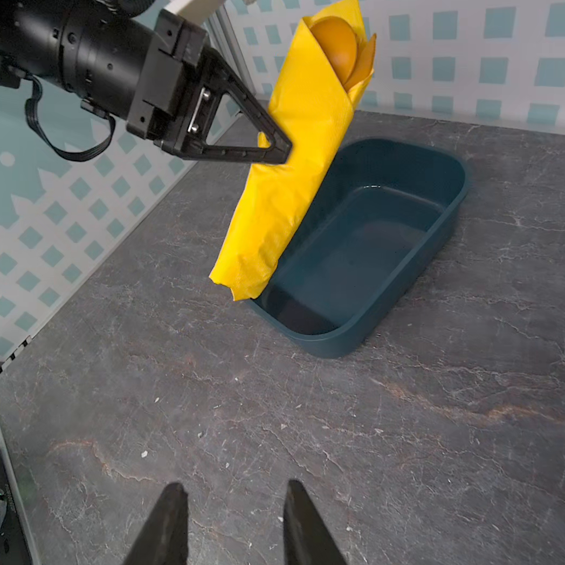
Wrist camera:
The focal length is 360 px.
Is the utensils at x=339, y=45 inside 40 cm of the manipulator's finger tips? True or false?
true
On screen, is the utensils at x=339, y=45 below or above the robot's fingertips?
above
